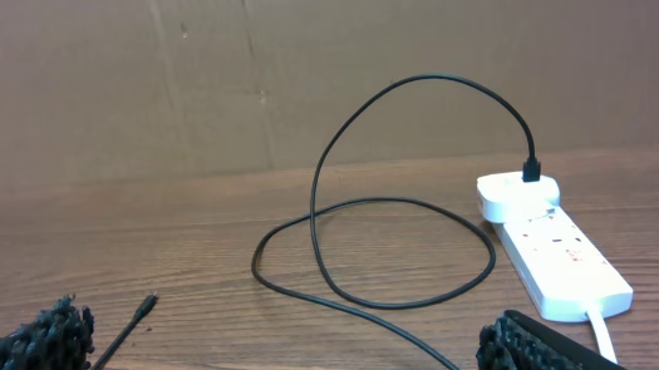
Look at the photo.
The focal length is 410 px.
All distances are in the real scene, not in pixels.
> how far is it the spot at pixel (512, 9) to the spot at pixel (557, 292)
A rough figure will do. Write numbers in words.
Fifteen inches
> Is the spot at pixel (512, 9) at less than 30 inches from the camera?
Yes
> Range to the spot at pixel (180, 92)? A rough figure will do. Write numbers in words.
Twenty-four inches
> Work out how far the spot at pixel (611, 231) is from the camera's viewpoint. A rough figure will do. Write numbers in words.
Sixteen inches
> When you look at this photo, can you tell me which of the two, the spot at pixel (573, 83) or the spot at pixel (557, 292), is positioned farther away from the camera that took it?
The spot at pixel (573, 83)
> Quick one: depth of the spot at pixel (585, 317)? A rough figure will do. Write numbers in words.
Twelve inches
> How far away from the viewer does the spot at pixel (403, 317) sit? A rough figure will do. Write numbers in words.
Fourteen inches
